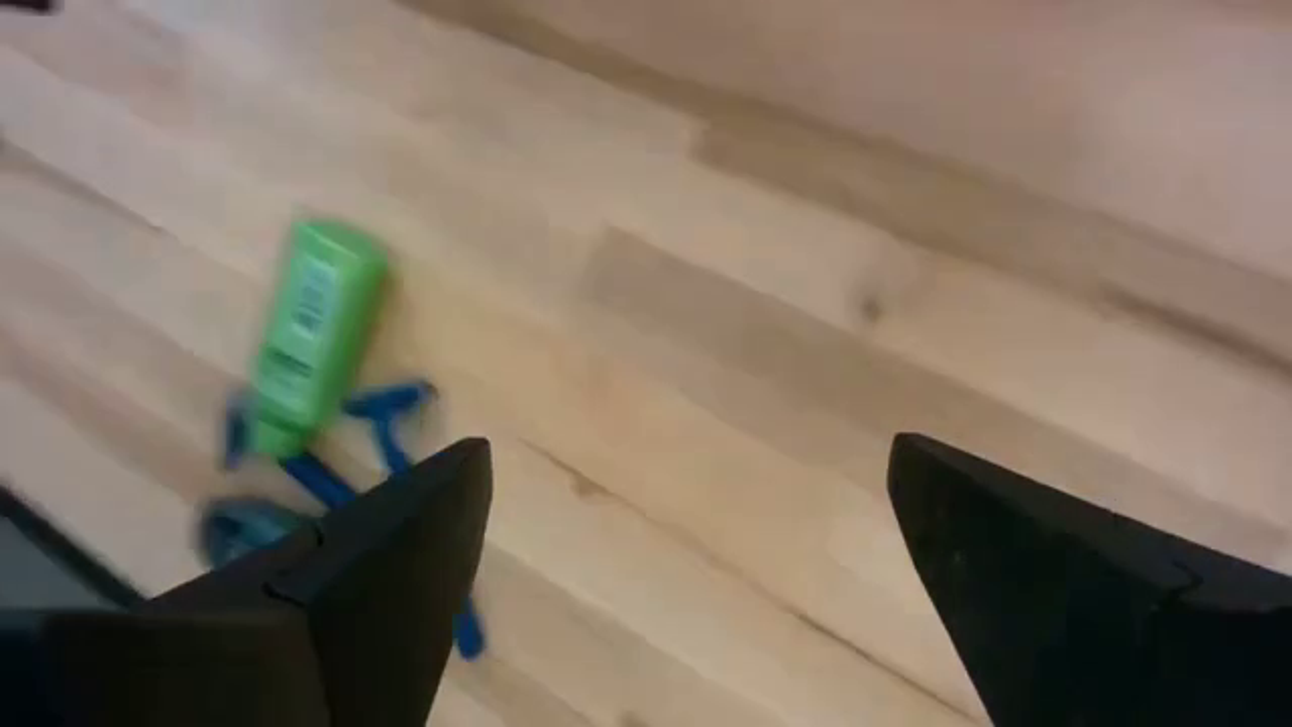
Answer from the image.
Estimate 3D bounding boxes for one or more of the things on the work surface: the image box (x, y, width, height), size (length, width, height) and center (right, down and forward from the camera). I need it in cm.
- green bottle: [248, 220, 140, 238]; [10.1, 3.5, 2.7]; [-13.1, -0.6, 26.3] cm

